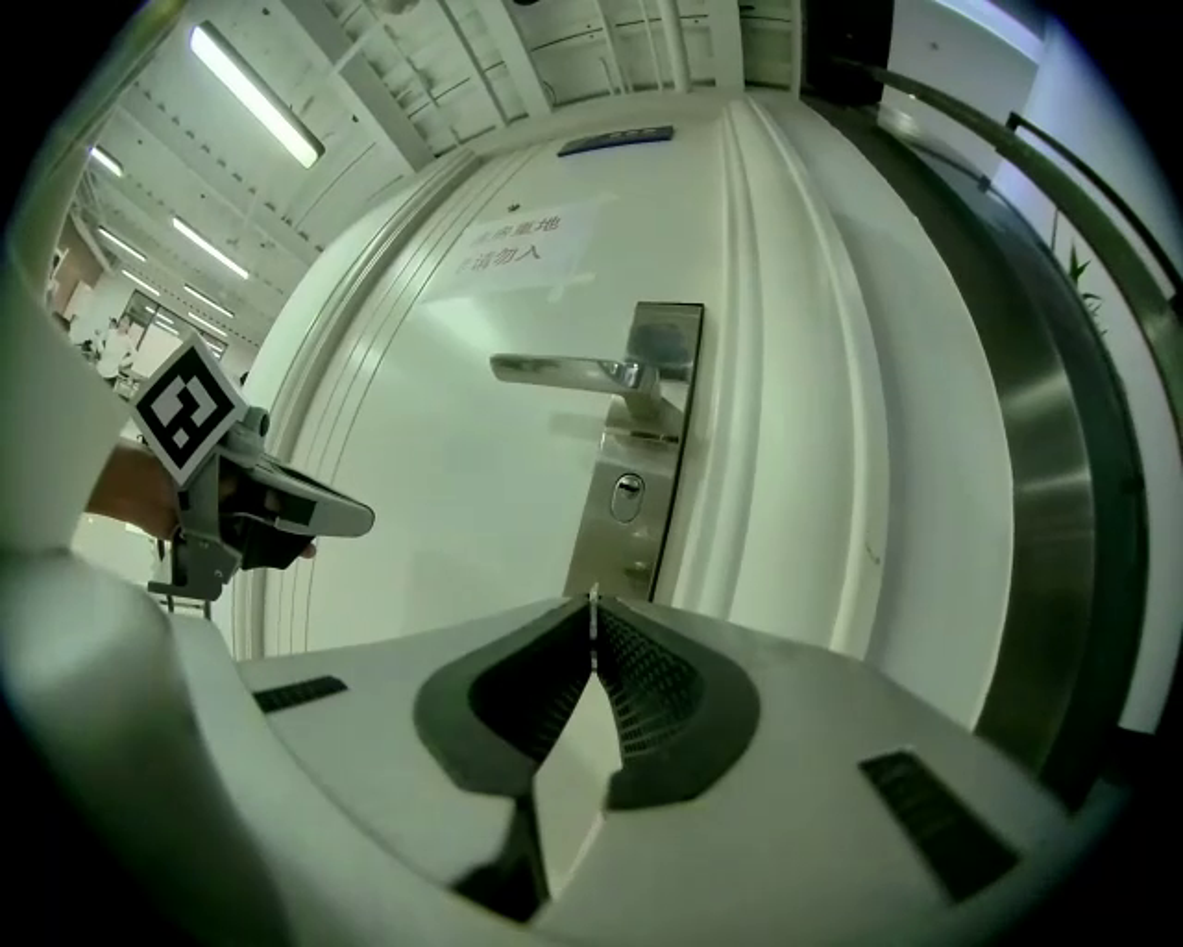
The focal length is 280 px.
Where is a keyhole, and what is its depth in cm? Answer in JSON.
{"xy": [629, 491], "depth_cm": 22.1}
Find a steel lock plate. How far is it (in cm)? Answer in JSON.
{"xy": [620, 550], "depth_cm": 21.2}
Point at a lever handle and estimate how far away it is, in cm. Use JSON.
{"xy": [566, 368], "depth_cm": 19.6}
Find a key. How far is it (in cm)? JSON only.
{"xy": [594, 605], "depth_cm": 10.0}
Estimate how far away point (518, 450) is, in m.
0.271
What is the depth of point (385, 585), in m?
0.274
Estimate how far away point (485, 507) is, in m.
0.264
